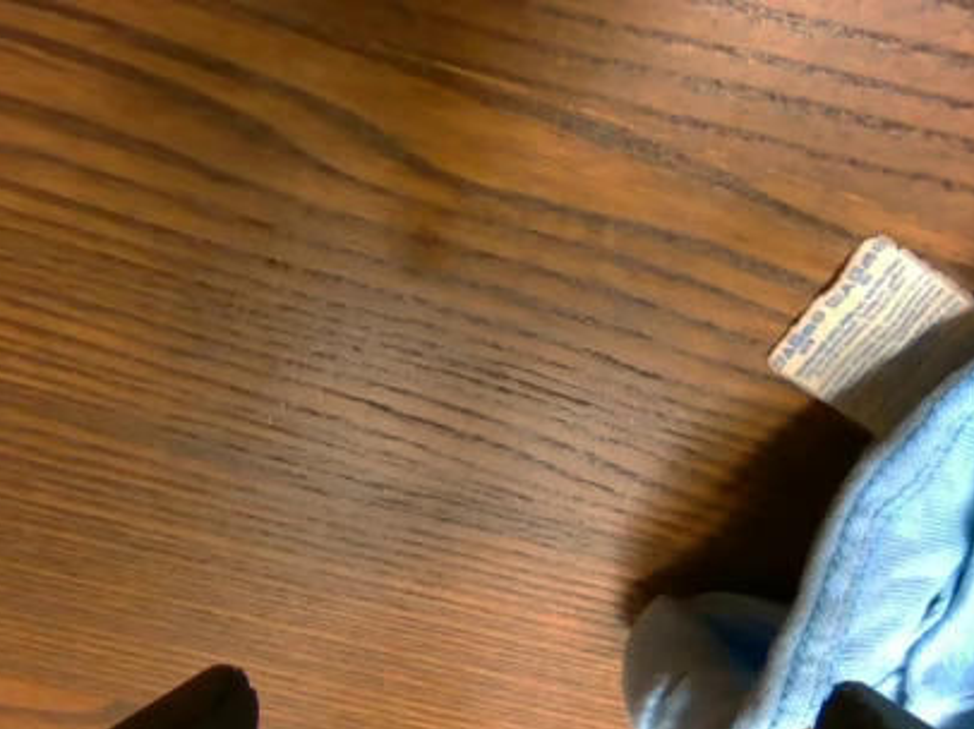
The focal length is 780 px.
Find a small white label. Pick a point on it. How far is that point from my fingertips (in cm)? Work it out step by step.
Where the fingertips would meet: pixel (532, 709), depth: about 9.5 cm
Small white label: pixel (872, 322), depth: about 12.5 cm
Forward = object depth - fingertip depth = 12.5 - 9.5 = 3.0 cm
Right of the fingertips: about 5.4 cm
Down from the fingertips: about -5.2 cm
Distance = sqrt(forward^2 + right^2 + down^2) = sqrt(3.0^2 + 5.4^2 + (-5.2)^2) = 8.1 cm
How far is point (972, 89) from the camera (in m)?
0.105
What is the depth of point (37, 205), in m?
0.118
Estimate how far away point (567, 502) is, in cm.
14.9
